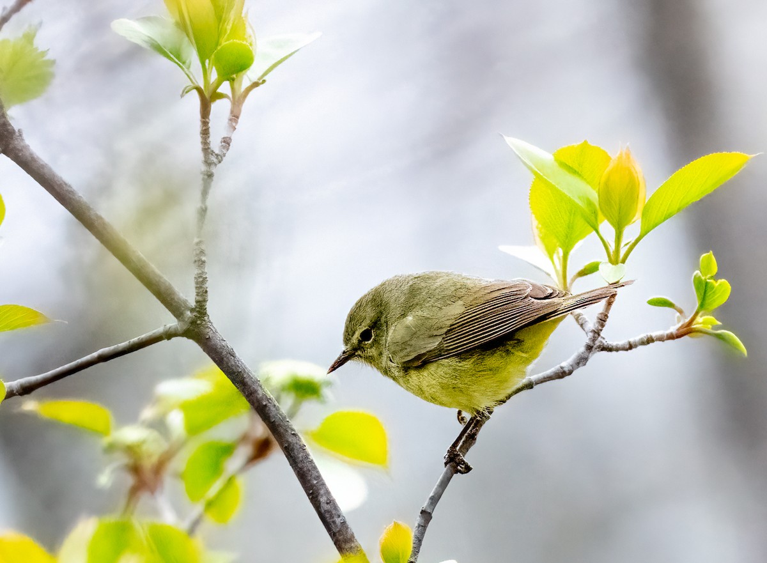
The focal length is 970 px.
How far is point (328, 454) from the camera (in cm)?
24.2
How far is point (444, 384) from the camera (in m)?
0.340
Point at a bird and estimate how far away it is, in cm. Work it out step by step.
Position in the image: (456, 333)
Edges: (344, 345), (626, 283)
Size in pixels = sqrt((626 - 344)^2 + (345 - 283)^2) = 289 px
True size: about 10.5 cm
Depth = focal length * true size / size in pixels = 970 * 10.5 / 289 = 35.2 cm
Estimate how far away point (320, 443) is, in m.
0.240
